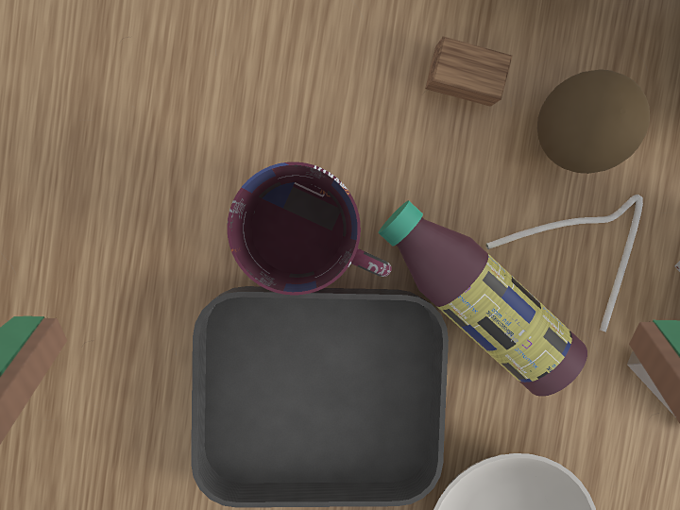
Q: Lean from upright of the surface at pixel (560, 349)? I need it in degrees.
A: ~73°
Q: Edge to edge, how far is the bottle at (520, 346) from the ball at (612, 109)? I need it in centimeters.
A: ~7.7cm
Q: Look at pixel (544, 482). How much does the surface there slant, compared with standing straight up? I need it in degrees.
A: ~51°
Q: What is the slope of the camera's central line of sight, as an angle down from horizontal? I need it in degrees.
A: ~85°
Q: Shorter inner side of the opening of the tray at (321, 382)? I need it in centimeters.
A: ~14.0cm
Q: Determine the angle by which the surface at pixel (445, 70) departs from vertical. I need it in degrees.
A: ~90°
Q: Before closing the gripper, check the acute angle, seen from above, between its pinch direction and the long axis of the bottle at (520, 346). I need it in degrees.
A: ~42°
